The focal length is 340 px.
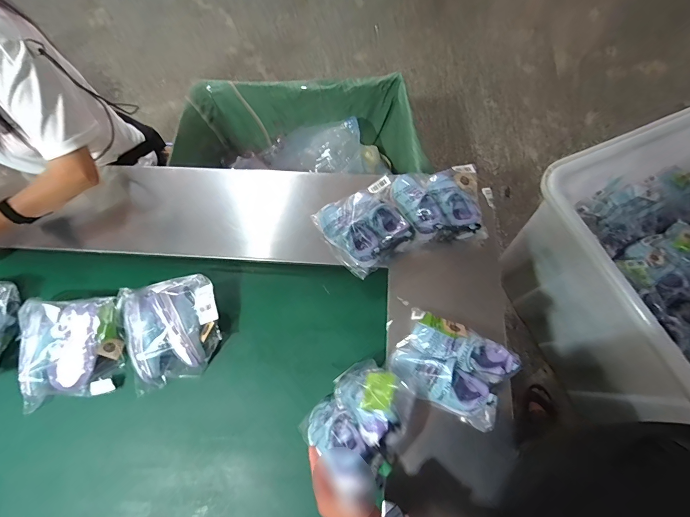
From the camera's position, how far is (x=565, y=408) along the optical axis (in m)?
1.31

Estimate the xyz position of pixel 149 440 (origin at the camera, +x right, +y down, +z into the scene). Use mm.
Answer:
(-398, 371, 690)

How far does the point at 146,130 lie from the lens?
105.5 centimetres

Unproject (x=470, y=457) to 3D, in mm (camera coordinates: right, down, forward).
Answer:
(234, 371, 630)

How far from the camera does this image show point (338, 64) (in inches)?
76.40

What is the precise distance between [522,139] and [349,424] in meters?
1.82

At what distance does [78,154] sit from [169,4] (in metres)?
2.06

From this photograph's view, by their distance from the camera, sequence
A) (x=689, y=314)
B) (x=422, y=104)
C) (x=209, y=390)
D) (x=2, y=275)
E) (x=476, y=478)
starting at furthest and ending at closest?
1. (x=422, y=104)
2. (x=689, y=314)
3. (x=2, y=275)
4. (x=209, y=390)
5. (x=476, y=478)

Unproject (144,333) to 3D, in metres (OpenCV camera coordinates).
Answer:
(-0.412, 0.155, 0.696)

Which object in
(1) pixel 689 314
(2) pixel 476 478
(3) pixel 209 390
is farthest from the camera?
(1) pixel 689 314

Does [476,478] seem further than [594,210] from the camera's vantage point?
No

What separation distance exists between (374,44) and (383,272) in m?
1.78

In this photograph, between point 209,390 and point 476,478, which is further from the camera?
point 209,390

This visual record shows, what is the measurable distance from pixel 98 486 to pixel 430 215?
86.8 cm

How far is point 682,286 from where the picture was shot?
107.3 cm

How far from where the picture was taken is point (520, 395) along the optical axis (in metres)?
1.34

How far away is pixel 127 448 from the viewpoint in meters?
0.69

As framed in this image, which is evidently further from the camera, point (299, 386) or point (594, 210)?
point (594, 210)

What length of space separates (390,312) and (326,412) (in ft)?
0.79

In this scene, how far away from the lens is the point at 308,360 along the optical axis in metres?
0.74

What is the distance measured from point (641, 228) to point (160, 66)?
8.235 feet

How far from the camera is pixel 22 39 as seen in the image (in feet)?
2.11

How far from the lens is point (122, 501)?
25.69 inches
